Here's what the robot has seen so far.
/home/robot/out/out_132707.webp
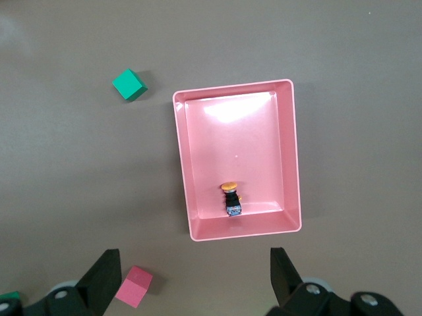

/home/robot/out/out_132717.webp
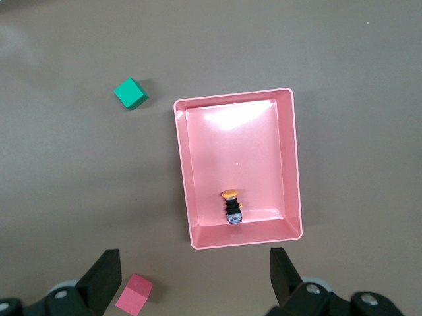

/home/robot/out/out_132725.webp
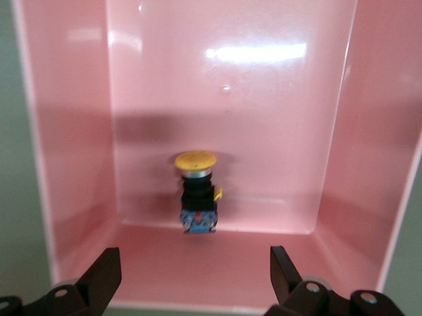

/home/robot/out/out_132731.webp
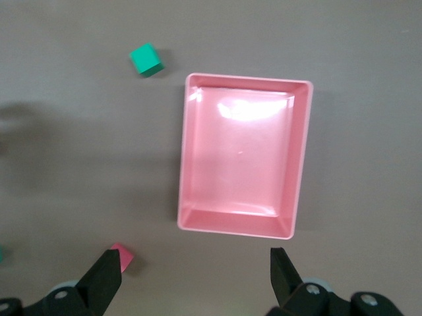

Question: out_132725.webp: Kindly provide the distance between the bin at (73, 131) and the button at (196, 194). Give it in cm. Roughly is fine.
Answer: 12 cm

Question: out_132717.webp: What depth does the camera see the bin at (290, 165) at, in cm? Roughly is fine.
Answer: 57 cm or so.

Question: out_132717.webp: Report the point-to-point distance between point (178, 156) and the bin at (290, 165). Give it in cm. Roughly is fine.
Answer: ~26 cm

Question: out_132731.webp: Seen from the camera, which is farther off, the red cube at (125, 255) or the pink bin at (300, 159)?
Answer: The red cube, it's more distant.

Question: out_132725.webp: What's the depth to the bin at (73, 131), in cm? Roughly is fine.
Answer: That's 19 cm.

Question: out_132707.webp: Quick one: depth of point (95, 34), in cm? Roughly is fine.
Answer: About 59 cm from the camera.

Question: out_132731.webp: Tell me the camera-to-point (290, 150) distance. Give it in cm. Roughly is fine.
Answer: Depth: 58 cm.

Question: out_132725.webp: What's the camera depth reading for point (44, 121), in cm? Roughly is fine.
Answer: Estimated at 16 cm.

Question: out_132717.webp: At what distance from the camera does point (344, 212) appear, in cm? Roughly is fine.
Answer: Point (344, 212) sits about 64 cm away.

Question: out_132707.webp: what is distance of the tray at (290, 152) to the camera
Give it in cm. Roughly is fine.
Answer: Looks like 56 cm.

